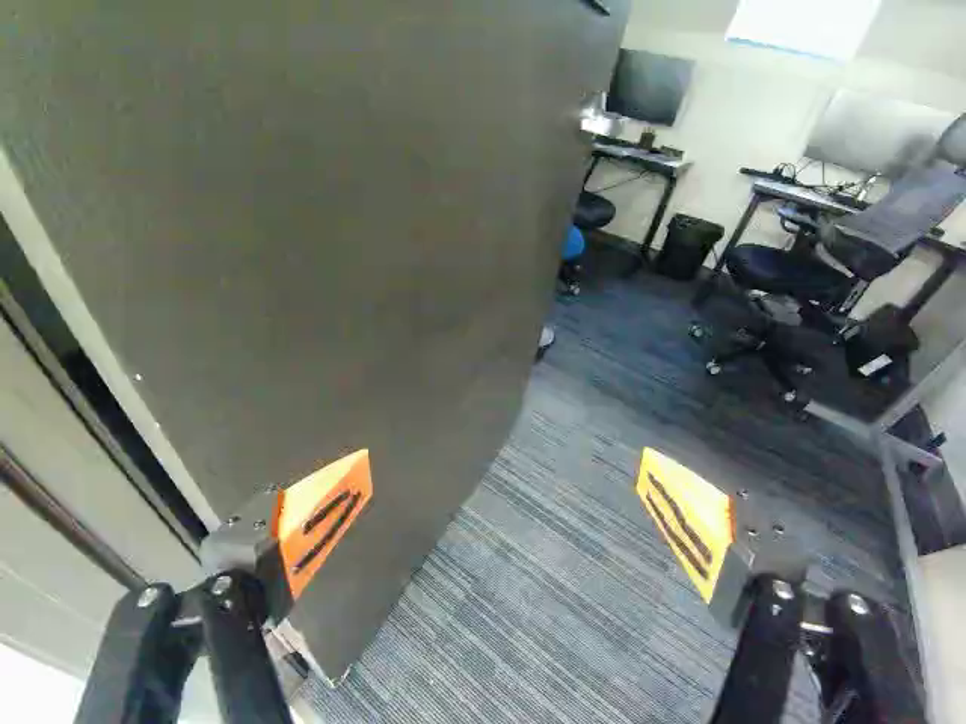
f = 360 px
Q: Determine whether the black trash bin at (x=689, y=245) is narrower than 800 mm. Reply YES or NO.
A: YES
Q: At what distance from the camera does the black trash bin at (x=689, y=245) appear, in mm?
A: About 2623 mm
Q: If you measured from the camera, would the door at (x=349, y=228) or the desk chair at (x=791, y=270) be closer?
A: The door
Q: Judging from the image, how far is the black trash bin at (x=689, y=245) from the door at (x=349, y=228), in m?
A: About 2.917 m
